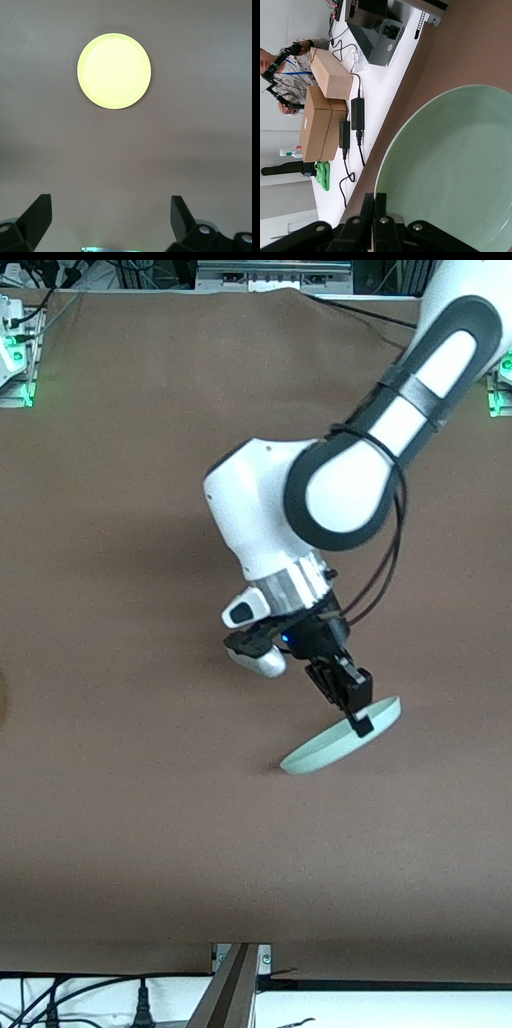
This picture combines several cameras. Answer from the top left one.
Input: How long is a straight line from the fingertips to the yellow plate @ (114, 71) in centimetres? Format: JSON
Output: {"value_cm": 41.3}
